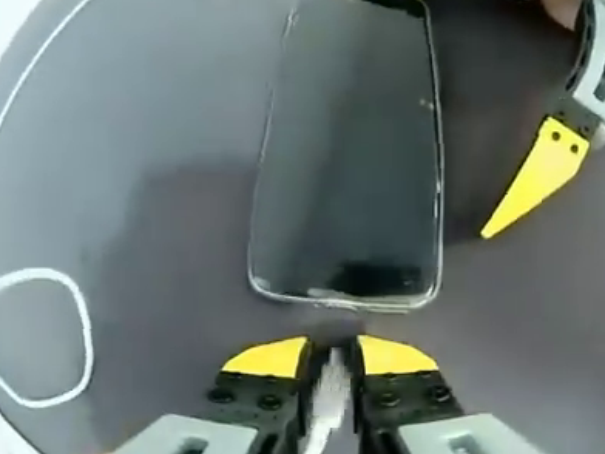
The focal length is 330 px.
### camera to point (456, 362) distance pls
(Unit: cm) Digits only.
11.1

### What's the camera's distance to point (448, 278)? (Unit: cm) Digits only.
11.9

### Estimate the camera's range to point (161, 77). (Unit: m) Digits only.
0.166

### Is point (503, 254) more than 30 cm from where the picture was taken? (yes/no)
no

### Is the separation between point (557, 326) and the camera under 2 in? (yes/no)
no

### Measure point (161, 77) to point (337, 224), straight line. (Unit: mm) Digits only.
136

